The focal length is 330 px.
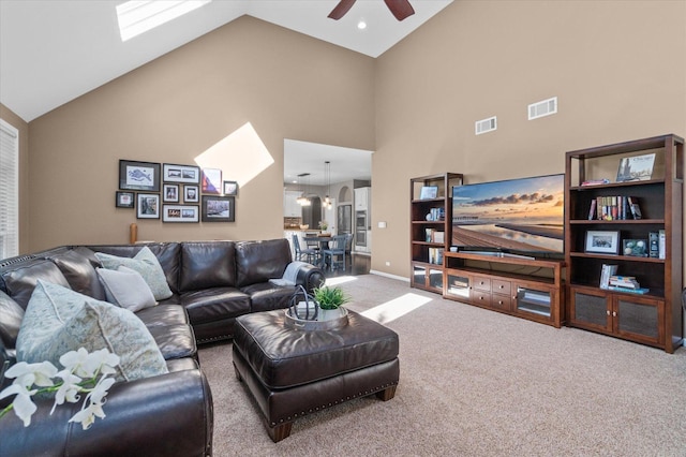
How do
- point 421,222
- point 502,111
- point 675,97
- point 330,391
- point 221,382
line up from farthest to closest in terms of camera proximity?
point 421,222
point 502,111
point 675,97
point 221,382
point 330,391

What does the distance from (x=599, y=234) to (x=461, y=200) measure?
1701 millimetres

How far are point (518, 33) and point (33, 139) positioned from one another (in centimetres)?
654

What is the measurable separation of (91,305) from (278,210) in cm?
493

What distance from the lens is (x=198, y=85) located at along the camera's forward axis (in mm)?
5309

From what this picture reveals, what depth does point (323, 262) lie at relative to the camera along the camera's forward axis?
26.3 feet

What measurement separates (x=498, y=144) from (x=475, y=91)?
0.95 meters

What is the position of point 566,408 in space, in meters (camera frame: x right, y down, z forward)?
(1.38, 1.11, 2.04)

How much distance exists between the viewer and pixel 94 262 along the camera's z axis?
9.07 ft

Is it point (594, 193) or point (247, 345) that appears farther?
point (594, 193)

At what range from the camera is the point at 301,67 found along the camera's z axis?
20.3 ft

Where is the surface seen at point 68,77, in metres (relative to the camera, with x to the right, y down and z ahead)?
(-3.22, -1.77, 3.88)

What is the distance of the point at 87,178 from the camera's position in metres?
4.64

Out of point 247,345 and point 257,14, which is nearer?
point 247,345

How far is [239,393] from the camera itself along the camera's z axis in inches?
87.5

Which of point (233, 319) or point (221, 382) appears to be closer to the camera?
point (221, 382)

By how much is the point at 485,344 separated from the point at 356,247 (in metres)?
8.56

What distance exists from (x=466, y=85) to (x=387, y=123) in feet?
6.23

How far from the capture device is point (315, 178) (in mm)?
11648

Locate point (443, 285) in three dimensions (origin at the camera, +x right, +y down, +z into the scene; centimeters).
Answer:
(149, 85, 493)

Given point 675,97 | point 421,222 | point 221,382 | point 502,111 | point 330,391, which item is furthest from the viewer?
point 421,222

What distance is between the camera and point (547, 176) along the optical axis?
12.5ft

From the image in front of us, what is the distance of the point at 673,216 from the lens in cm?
291
